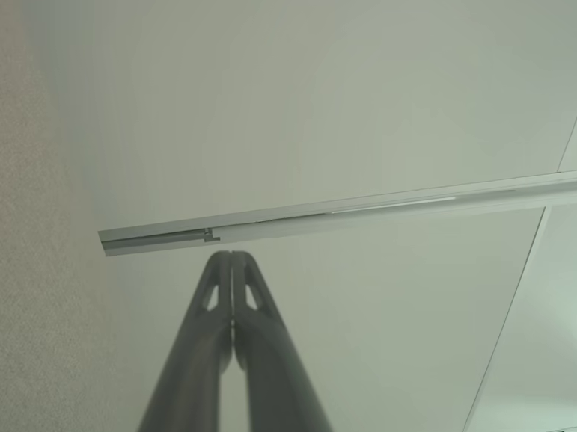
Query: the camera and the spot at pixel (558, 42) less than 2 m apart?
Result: yes
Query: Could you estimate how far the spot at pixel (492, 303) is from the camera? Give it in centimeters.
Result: 102.8
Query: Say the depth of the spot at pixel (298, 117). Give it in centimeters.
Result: 69.6
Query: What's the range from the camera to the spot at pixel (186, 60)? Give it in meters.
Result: 0.603
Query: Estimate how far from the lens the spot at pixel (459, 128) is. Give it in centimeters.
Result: 77.9
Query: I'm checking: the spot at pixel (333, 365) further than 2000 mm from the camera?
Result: no
